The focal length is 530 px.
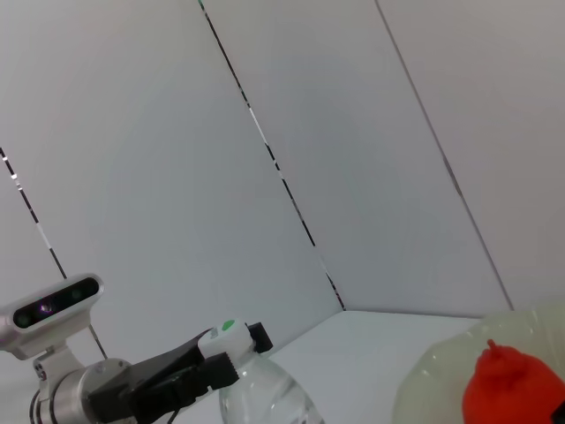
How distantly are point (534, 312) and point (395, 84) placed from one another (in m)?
0.304

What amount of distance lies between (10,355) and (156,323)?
215 millimetres

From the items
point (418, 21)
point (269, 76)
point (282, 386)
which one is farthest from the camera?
point (269, 76)

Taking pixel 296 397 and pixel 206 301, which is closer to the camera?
pixel 296 397

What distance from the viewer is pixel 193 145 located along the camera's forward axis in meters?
0.937

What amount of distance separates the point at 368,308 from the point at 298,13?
1.640ft

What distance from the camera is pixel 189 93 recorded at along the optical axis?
94.3 centimetres

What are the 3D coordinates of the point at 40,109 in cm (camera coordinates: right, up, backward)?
(-38.8, 16.1, -84.3)

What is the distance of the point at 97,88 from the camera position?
0.880 meters

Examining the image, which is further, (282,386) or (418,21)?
(418,21)

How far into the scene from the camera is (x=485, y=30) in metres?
0.520

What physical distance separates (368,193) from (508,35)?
1.091ft

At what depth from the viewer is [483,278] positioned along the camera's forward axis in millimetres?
668

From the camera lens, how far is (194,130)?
0.940 meters

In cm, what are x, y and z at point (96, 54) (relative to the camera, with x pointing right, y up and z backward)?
(-31.4, 26.1, -88.4)

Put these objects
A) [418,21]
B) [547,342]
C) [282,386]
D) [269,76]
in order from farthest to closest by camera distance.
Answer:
1. [269,76]
2. [418,21]
3. [547,342]
4. [282,386]

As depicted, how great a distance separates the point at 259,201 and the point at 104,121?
295 mm

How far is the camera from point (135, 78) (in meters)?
0.906

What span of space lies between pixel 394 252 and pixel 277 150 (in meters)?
0.299

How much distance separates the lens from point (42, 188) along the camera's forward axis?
0.835 metres

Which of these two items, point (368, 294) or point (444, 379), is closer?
point (444, 379)

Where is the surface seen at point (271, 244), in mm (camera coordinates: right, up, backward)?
(-31, -57, -979)

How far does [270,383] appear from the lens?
34.8 centimetres
